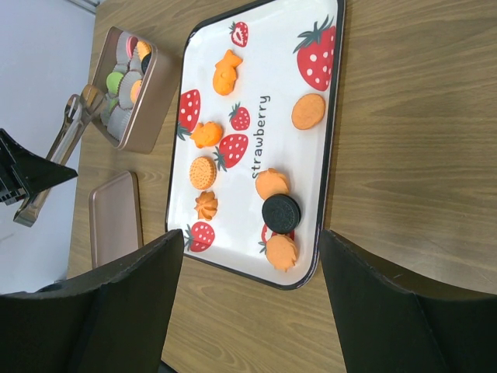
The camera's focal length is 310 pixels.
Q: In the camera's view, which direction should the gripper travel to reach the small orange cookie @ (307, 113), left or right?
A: right
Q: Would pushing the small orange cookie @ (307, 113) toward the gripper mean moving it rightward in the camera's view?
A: no
